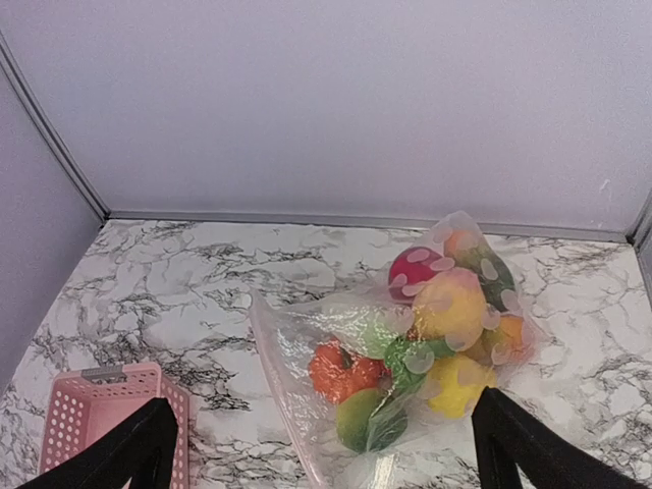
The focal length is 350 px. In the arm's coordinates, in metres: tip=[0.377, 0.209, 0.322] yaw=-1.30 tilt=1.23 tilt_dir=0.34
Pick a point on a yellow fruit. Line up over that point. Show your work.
Yellow fruit: pixel (463, 379)
Spot straight below the gripper: (377, 484)
Gap right in the picture ≈ 0.092 m
Gap up in the picture ≈ 0.080 m
Picture right, in the arm's axes = (cos(yaw), sin(yaw)) = (cos(-1.30), sin(-1.30)) = (0.267, -0.964)
Picture up, in the arm's axes = (-sin(yaw), cos(yaw)) = (0.964, 0.267)
Move = gap right * picture right + gap up * picture up = 0.092 * (0.267, -0.964) + 0.080 * (0.964, 0.267) = (0.102, -0.067) m
Goal = tip + move = (0.377, 0.209) + (0.102, -0.067) = (0.479, 0.142) m
Distance to move = sqrt(0.102^2 + (-0.067)^2) = 0.122 m
Lined up before moving (within 0.02 m)? 0.122 >= 0.02, so no
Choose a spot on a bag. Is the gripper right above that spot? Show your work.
Bag: pixel (438, 333)
Spot straight below the gripper: (377, 484)
Gap right in the picture ≈ 0.070 m
Gap up in the picture ≈ 0.113 m
Picture right, in the arm's axes = (cos(yaw), sin(yaw)) = (cos(-1.30), sin(-1.30)) = (0.267, -0.964)
Picture up, in the arm's axes = (-sin(yaw), cos(yaw)) = (0.964, 0.267)
Move = gap right * picture right + gap up * picture up = 0.070 * (0.267, -0.964) + 0.113 * (0.964, 0.267) = (0.128, -0.037) m
Goal = tip + move = (0.377, 0.209) + (0.128, -0.037) = (0.505, 0.172) m
Distance to move = sqrt(0.128^2 + (-0.037)^2) = 0.133 m
Lined up (within 0.02 m)? 0.133 >= 0.02, so no
